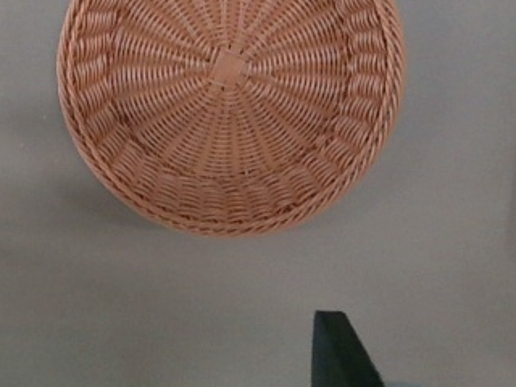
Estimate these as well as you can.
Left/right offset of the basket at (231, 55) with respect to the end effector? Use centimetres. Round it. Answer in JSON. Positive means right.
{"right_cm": 6}
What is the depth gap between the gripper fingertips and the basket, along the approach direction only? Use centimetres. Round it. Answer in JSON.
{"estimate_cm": 42}
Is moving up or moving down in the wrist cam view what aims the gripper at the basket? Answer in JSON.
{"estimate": "up"}
